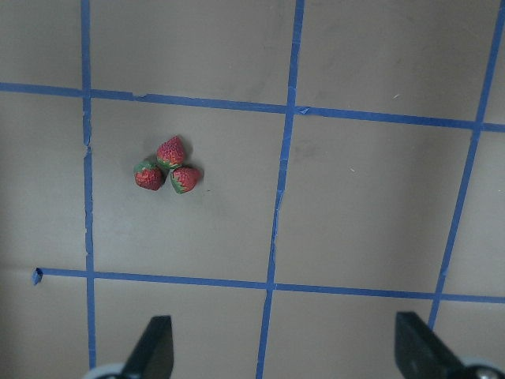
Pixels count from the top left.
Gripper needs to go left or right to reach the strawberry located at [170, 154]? left
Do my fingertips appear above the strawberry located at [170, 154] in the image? no
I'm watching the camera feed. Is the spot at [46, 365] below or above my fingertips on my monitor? below
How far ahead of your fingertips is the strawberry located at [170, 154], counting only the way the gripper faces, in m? 0.276
